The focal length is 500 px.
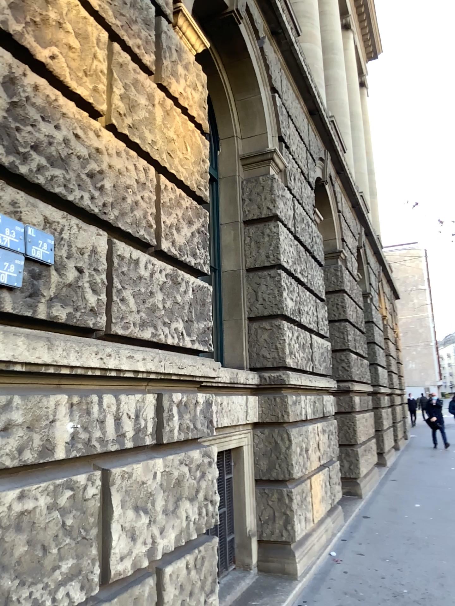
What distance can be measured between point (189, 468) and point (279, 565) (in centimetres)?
230

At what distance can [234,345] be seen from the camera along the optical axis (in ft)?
16.1

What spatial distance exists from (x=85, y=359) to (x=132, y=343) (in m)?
0.39

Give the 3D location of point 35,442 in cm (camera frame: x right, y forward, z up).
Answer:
(-66, 173, -50)

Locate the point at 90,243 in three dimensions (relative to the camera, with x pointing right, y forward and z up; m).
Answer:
(-0.58, 2.14, 0.22)

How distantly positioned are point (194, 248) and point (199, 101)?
108cm

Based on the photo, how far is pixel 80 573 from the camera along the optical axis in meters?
1.87

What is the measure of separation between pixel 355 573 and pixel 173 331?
3.36m

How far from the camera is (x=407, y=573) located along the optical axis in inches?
177

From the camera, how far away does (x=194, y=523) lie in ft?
8.94

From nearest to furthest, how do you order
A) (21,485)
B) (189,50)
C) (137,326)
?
(21,485) → (137,326) → (189,50)

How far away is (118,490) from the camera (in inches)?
83.9

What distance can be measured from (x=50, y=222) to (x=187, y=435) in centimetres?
143

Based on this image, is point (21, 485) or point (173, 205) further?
point (173, 205)

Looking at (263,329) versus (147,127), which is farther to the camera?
(263,329)

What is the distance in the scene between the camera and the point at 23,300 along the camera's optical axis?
1733mm

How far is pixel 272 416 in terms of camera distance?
479cm

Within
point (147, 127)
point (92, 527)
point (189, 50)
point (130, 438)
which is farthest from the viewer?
point (189, 50)

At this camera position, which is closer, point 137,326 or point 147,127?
point 137,326

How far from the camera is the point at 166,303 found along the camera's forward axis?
2.73 m

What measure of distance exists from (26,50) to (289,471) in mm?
4250

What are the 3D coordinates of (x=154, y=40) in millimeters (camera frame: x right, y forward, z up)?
(-417, 2900, 1476)

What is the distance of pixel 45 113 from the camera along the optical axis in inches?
77.7
